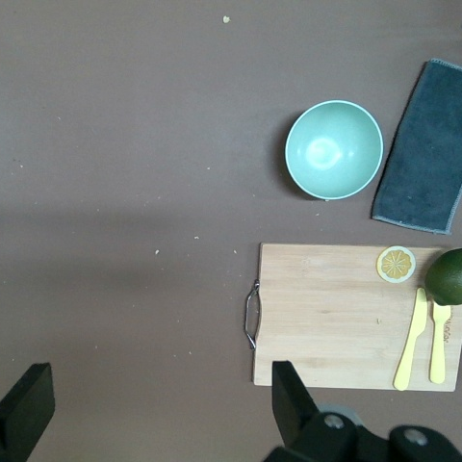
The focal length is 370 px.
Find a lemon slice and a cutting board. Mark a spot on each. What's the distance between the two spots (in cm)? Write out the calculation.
Lemon slice: at (396, 264), depth ≈ 56.9 cm
Cutting board: at (334, 320), depth ≈ 58.9 cm
Difference in the image plane ≈ 12.6 cm
Depth difference = 58.9 - 56.9 = 2.0 cm
Distance = √(difference in the image plane² + depth difference²) = √(12.6² + 2.0²) = 12.8 cm
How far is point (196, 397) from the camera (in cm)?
63.0
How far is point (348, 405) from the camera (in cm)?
62.0
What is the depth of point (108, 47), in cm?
54.6
